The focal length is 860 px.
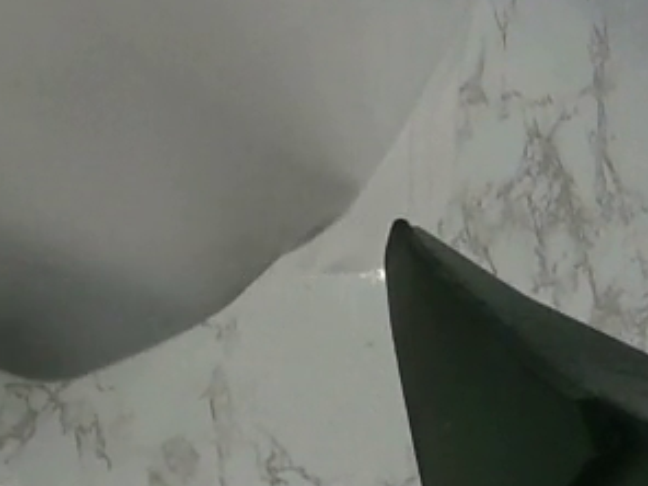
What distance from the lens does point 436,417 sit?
128mm

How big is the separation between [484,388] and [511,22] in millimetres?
169

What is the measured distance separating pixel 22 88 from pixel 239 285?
0.258 ft

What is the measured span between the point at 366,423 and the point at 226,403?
49 millimetres

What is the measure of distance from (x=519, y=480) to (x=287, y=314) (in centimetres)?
11.1

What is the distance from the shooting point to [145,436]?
0.18 m

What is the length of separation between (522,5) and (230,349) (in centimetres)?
13.7

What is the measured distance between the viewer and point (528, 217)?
0.27 m

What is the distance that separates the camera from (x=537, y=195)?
0.905 feet

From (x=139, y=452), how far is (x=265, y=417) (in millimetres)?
35

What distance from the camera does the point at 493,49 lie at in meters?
0.25

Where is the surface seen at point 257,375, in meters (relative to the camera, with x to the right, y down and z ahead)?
(-0.016, 0.030, 0.202)

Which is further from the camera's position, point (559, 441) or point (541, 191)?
point (541, 191)

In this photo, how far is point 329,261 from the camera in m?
0.21

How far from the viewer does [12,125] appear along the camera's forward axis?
0.12 m

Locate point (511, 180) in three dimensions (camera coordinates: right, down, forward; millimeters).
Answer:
(54, -19, 264)

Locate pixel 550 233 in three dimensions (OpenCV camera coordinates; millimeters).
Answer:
(70, -4, 284)

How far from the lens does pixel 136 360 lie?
17.7 cm

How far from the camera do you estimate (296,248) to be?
204 millimetres
